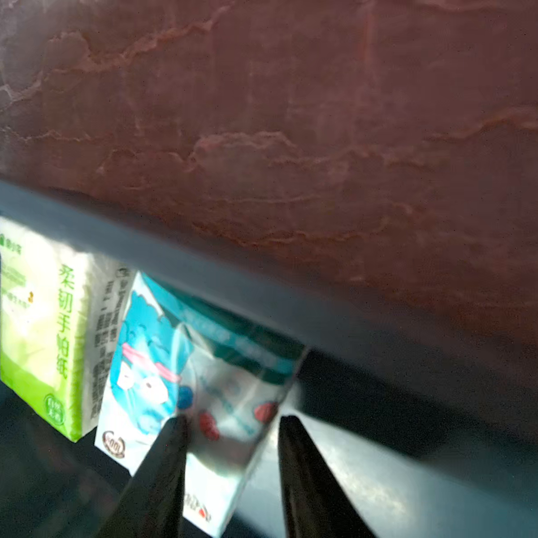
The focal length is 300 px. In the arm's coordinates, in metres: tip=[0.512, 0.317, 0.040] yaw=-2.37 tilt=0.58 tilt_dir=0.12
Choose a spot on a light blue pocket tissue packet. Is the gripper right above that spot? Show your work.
Light blue pocket tissue packet: at (159, 373)
Spot straight below the gripper: (230, 435)
Error right in the image ≈ -0.018 m
Error up in the image ≈ 0.020 m
Image right, in the arm's axes = (cos(yaw), sin(yaw)) = (cos(-2.37), sin(-2.37)) = (-0.717, -0.697)
Image up, in the arm's axes = (-sin(yaw), cos(yaw)) = (0.697, -0.717)
Move = error right × image right + error up × image up = -0.018 × (-0.717, -0.697) + 0.020 × (0.697, -0.717) = (0.027, -0.002) m
New position = tip + move = (0.512, 0.317) + (0.027, -0.002) = (0.539, 0.315) m
Length of the move = √(0.027² + (-0.002)²) = 0.027 m
Lined up (within 0.02 m)? 0.027 ≥ 0.02, so no
